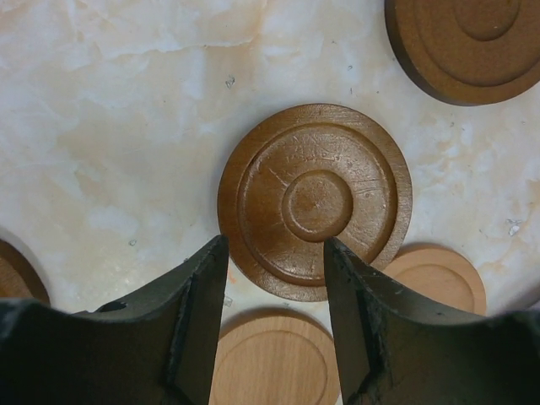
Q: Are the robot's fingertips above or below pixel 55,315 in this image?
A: above
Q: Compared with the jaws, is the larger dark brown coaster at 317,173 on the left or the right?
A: right
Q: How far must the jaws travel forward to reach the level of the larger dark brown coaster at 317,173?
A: 46 millimetres
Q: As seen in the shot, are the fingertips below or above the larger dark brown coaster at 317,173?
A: below
